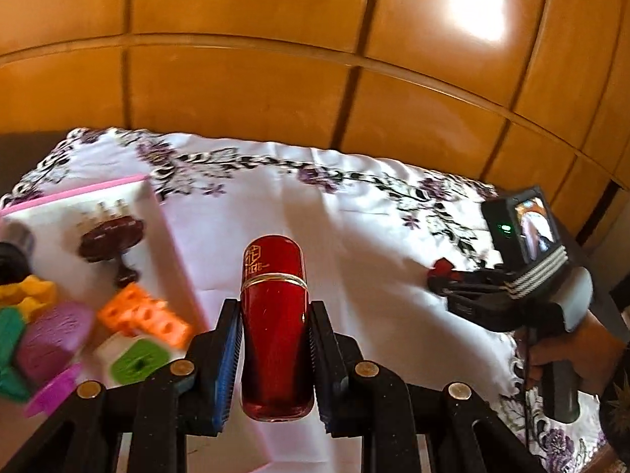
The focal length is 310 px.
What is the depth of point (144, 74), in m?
0.442
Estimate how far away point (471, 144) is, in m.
0.559
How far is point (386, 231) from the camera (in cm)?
36.9
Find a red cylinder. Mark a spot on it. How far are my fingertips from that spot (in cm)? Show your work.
Where the fingertips would meet: pixel (272, 308), depth: about 13.1 cm
Red cylinder: pixel (278, 377), depth: about 8.9 cm
Forward = object depth - fingertip depth = 8.9 - 13.1 = -4.2 cm
Right of the fingertips: about 0.2 cm
Down from the fingertips: about 1.2 cm
Straight-line distance = sqrt(forward^2 + right^2 + down^2) = sqrt((-4.2)^2 + 0.2^2 + 1.2^2) = 4.4 cm
